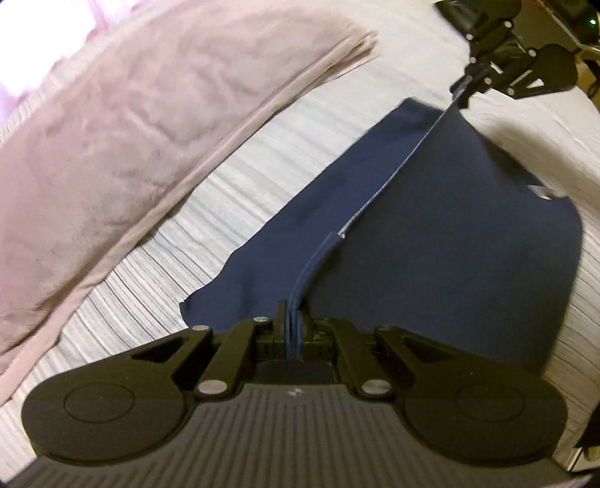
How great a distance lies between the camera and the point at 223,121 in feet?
0.949

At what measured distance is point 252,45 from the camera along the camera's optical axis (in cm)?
28.9

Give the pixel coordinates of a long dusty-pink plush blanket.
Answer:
[123, 124]

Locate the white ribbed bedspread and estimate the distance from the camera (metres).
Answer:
[232,188], 0.285 metres

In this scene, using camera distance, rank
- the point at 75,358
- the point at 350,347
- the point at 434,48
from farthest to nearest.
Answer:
the point at 434,48 → the point at 75,358 → the point at 350,347

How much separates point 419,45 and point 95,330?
26.33 inches

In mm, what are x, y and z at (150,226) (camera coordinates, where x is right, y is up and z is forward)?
(-159, 24, 267)

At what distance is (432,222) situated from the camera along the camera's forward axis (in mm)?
268

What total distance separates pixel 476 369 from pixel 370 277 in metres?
0.186

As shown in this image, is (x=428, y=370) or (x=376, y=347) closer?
(x=428, y=370)

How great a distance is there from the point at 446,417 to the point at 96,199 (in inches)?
11.98

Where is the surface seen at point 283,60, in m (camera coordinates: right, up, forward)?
(-0.021, 0.246, 0.304)

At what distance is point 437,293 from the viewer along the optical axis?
250 mm

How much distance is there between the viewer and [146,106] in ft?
0.816

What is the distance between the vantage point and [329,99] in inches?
13.00

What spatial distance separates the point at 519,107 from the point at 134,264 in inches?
24.55

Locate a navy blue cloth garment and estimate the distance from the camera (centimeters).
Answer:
(431, 240), 26.3 centimeters

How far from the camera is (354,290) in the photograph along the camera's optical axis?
0.242 metres

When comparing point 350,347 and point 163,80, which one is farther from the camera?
point 163,80

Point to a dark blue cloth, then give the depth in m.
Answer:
(450,244), 0.262 m

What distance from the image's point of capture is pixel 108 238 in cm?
23.7
